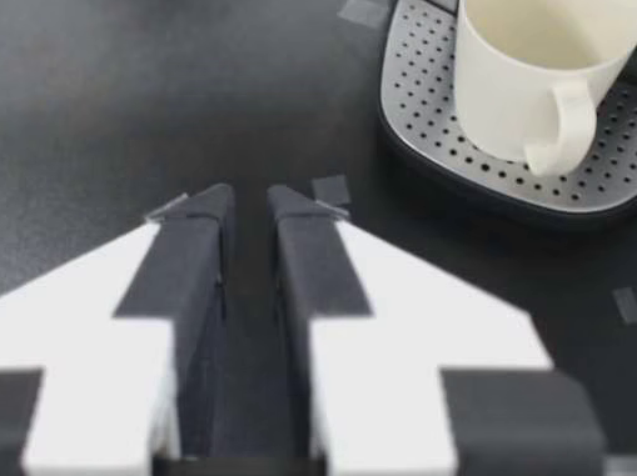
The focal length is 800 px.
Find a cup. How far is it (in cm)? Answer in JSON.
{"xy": [535, 48], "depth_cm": 42.0}
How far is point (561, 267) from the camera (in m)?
0.417
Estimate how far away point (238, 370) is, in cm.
40.6
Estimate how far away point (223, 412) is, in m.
0.397
